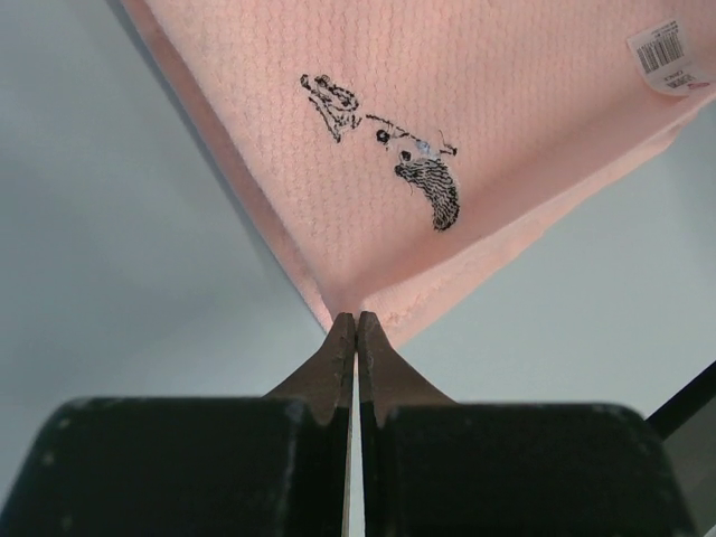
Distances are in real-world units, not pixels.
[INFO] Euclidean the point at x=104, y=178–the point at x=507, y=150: 157 millimeters.
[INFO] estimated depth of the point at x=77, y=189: 145 millimeters.
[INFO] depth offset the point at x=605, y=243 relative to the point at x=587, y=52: 42 millimeters.
